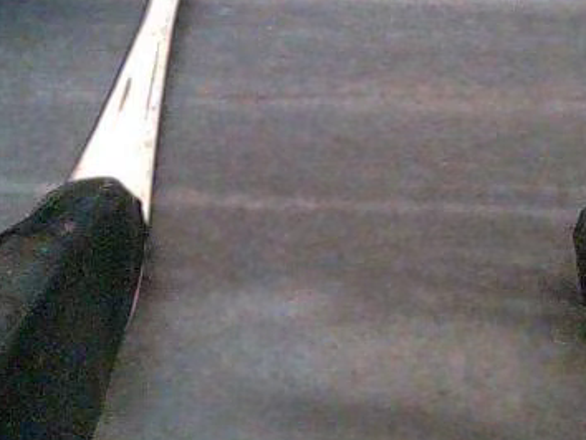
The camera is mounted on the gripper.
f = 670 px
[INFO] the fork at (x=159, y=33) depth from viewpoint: 125 millimeters
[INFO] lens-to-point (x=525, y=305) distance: 104 millimeters
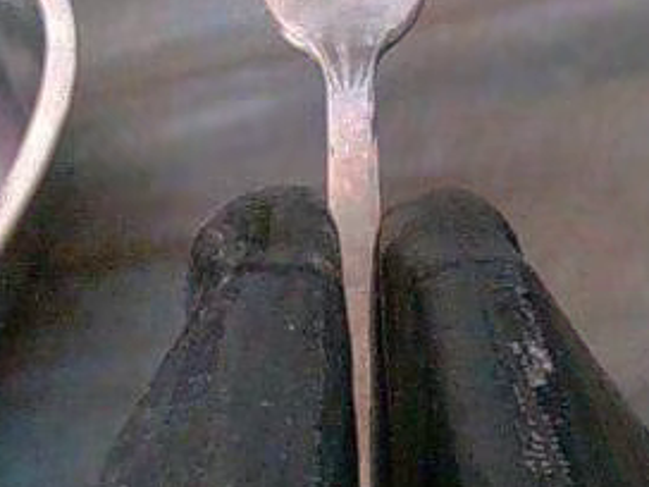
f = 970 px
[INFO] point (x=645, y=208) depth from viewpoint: 132 millimeters
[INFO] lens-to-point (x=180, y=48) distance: 185 millimeters
